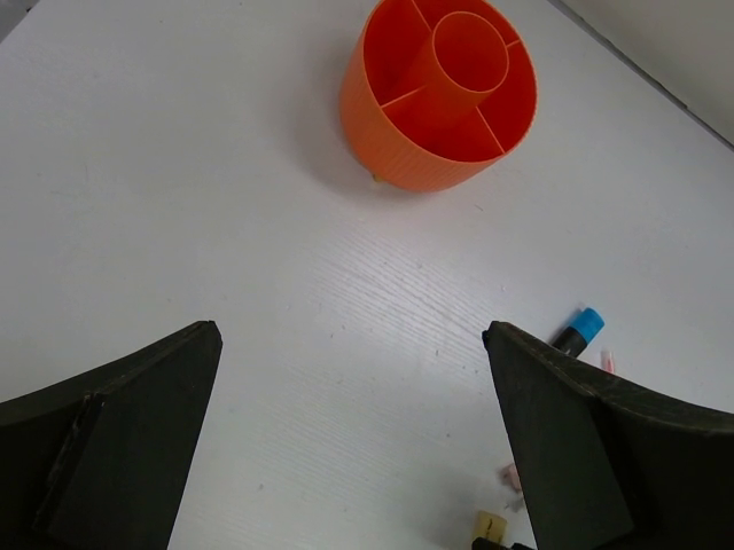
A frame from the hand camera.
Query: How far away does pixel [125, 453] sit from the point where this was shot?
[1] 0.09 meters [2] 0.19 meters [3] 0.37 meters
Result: 1
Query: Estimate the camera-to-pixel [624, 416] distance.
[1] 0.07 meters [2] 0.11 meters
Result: 1
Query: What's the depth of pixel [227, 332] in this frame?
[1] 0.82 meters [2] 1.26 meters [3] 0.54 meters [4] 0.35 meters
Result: 4
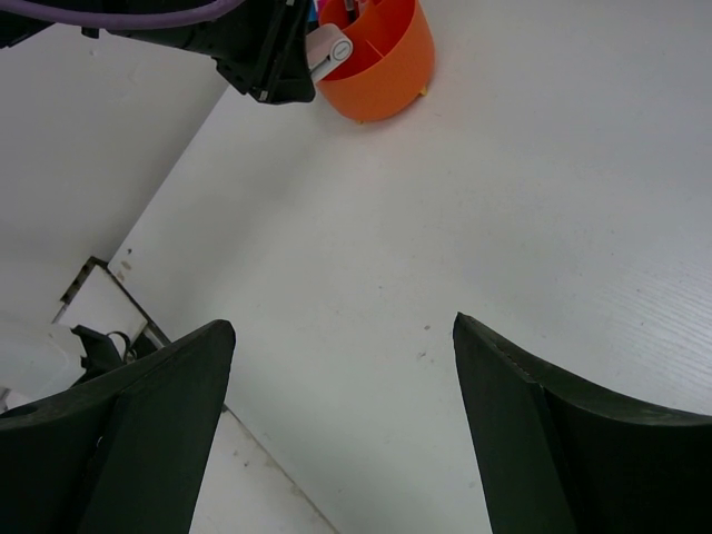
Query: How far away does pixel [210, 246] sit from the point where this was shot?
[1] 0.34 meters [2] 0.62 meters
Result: 2
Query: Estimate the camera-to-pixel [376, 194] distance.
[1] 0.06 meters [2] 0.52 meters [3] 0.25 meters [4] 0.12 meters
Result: 2
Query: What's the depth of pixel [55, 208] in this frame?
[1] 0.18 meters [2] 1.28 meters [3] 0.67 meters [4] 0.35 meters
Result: 3
